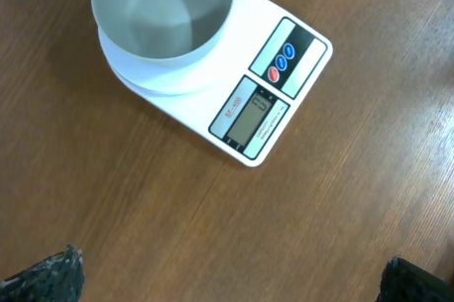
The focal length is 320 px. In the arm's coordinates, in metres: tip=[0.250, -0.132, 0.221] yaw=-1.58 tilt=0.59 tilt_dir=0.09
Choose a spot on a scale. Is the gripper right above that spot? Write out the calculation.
Scale: at (233, 95)
Spot straight below the gripper: (251, 222)
Error right in the image ≈ -0.018 m
Error up in the image ≈ 0.125 m
Image right, in the arm's axes = (cos(yaw), sin(yaw)) = (cos(-1.58), sin(-1.58)) = (-0.009, -1.000)
Image up, in the arm's axes = (-sin(yaw), cos(yaw)) = (1.000, -0.009)
Move = error right · image right + error up · image up = -0.018 · (-0.009, -1.000) + 0.125 · (1.000, -0.009) = (0.125, 0.017) m
Target = tip + move = (0.250, -0.132) + (0.125, 0.017) = (0.375, -0.115) m
Distance to move = √(0.125² + 0.017²) = 0.126 m
Lined up (within 0.02 m)? 0.126 ≥ 0.02, so no
